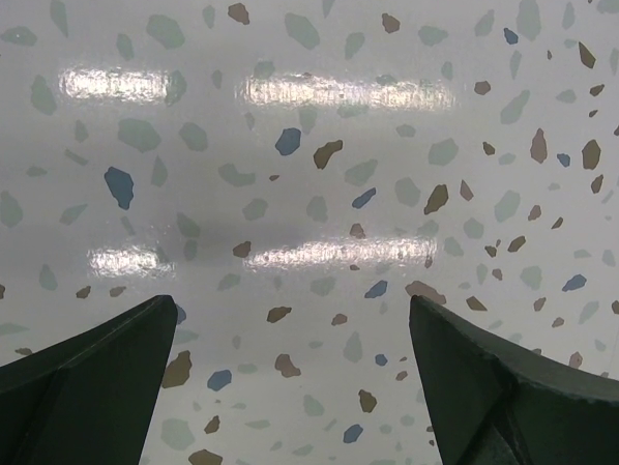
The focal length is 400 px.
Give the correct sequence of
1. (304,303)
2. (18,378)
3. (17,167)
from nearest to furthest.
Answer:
(18,378)
(17,167)
(304,303)

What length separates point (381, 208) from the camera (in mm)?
235

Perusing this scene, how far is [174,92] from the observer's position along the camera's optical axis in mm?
198

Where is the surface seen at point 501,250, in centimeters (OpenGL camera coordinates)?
(12.5, -1.1, -25.9)

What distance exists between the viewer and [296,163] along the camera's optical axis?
0.718 feet

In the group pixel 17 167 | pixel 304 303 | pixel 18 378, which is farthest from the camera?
pixel 304 303

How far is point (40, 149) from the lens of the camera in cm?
19.2

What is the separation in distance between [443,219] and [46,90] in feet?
0.722

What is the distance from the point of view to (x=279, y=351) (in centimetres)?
24.3

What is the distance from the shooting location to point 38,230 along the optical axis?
0.200m

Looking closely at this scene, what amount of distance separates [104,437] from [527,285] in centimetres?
26.4

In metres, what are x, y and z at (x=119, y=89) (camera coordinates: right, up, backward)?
(-0.091, 0.068, -0.193)

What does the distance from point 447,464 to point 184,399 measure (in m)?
0.175

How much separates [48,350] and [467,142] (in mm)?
225

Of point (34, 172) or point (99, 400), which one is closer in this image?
point (99, 400)

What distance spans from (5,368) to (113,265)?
0.453 ft

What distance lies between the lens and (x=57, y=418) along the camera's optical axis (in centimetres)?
7.8

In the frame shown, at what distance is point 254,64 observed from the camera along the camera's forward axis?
0.203m

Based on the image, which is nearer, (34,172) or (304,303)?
(34,172)

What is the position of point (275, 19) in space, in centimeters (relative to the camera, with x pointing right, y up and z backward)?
(-1.7, 10.6, -20.0)

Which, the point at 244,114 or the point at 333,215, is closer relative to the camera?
the point at 244,114

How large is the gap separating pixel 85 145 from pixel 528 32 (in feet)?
0.812

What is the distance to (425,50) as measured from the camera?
8.62 inches
